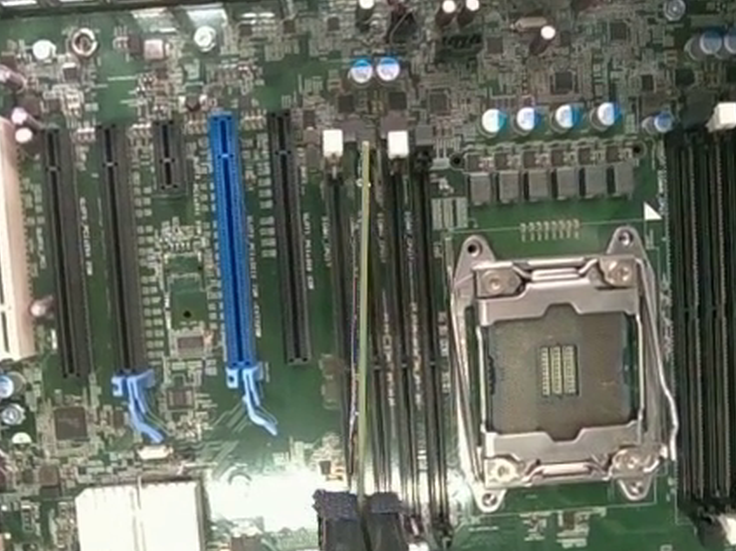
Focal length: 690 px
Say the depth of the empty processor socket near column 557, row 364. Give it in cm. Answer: 26 centimeters
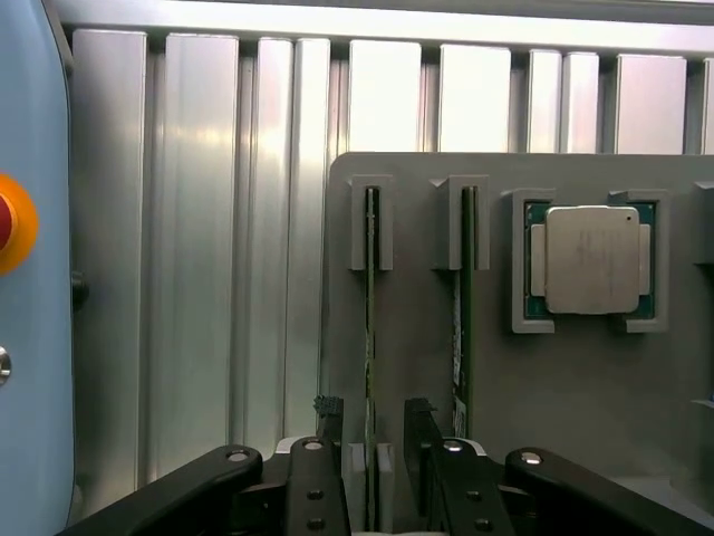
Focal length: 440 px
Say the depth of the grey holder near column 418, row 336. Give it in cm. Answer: 19 centimeters
